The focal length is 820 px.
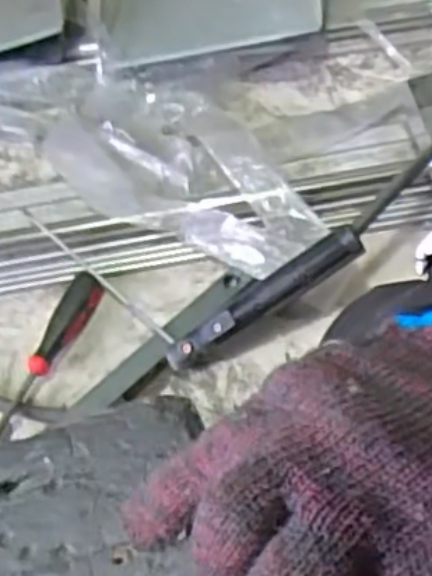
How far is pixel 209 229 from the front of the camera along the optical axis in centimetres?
80.4

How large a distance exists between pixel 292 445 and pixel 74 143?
683 millimetres

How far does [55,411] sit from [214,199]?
256 millimetres

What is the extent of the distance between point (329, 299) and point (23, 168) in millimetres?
363

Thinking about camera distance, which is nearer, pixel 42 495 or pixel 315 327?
pixel 42 495

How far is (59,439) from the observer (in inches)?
12.53

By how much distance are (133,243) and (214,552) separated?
1.925 ft

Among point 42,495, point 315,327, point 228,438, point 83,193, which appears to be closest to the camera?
point 228,438

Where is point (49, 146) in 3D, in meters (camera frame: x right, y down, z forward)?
(-0.179, -0.153, 0.895)

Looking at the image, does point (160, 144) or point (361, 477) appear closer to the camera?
point (361, 477)

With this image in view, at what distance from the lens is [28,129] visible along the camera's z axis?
2.988 ft

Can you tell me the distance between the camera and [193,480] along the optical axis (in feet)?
0.915

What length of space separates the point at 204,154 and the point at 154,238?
10.2 centimetres

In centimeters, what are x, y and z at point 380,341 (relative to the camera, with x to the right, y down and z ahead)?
(6.1, 2.0, 30.2)

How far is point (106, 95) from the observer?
0.901 metres

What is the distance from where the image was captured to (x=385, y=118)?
0.862m

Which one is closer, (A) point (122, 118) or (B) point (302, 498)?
(B) point (302, 498)

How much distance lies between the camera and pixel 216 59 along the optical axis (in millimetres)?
891

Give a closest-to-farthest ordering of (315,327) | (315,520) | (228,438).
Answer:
(315,520), (228,438), (315,327)

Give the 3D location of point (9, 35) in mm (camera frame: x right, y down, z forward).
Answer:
(-220, -269, 887)

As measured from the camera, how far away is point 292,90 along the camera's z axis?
0.910 metres

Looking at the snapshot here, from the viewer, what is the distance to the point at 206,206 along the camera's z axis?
812mm

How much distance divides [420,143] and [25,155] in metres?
0.420
